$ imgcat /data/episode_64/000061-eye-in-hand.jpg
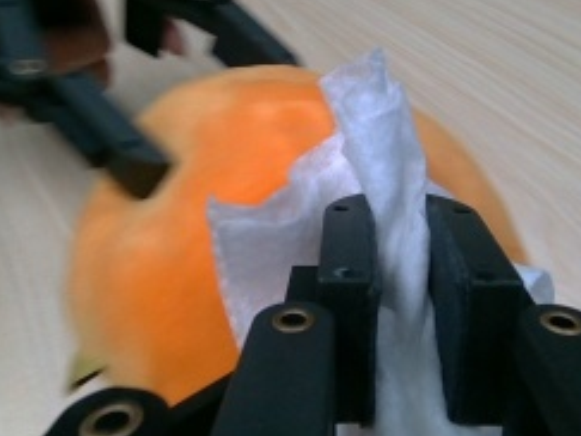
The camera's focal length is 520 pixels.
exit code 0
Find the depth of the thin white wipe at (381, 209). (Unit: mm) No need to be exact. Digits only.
97
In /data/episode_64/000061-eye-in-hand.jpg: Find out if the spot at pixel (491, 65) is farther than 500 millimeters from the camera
no
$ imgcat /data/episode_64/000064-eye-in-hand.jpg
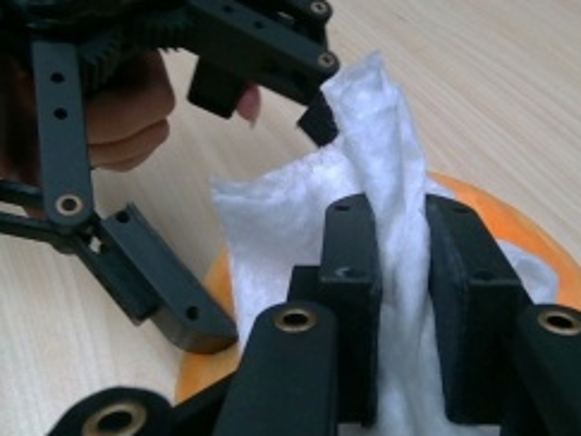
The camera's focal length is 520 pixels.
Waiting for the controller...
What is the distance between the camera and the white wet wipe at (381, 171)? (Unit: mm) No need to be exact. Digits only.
105
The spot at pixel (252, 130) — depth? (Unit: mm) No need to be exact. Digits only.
320
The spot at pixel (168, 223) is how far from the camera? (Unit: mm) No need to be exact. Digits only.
274
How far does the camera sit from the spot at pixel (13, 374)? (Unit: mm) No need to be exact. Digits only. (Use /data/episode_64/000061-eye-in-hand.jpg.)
209
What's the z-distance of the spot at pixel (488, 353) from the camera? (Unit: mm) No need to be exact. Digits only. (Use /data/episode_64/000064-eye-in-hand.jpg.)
71
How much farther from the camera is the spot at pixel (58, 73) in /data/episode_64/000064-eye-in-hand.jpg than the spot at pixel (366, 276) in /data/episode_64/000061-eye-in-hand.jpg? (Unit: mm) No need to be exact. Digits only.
66
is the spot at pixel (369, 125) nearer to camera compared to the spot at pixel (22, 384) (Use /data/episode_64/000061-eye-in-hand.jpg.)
yes
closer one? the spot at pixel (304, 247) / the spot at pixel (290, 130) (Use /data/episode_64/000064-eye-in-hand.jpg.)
spot at pixel (304, 247)
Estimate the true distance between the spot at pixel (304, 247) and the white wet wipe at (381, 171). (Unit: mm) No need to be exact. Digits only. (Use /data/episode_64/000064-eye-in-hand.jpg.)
23
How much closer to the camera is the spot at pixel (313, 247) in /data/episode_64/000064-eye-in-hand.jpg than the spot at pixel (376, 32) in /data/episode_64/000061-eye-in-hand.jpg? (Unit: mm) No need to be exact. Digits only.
211
